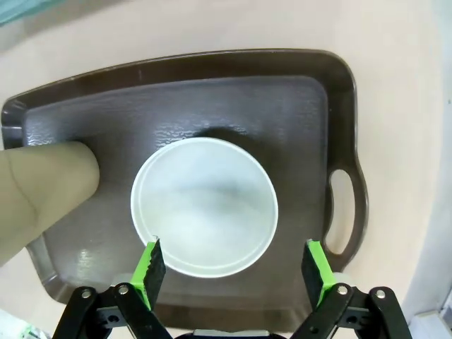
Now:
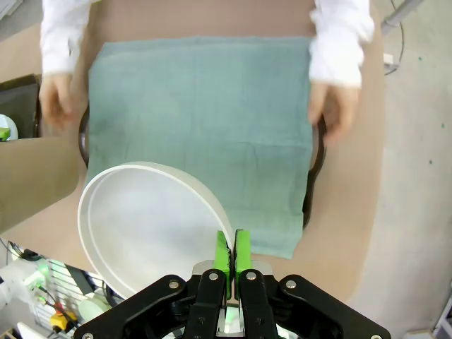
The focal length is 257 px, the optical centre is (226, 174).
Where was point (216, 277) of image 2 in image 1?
on the gripper
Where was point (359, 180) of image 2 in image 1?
[400, 247]
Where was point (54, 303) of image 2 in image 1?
out of view
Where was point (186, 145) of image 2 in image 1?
hidden
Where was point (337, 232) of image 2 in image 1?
hidden
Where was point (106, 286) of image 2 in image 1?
hidden
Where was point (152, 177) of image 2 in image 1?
moved
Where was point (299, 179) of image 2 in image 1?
hidden
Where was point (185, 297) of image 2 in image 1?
on the gripper
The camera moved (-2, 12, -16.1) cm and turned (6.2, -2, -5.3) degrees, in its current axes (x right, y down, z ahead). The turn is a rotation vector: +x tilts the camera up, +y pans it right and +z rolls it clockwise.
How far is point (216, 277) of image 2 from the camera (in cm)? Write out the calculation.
Same point in image 1: it moves with the camera, so can't triangulate
Depth: about 10.8 cm
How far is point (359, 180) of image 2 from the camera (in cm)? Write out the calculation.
Same point in image 1: (400, 247)
Lens distortion: too large to triangulate
Depth: about 38.6 cm
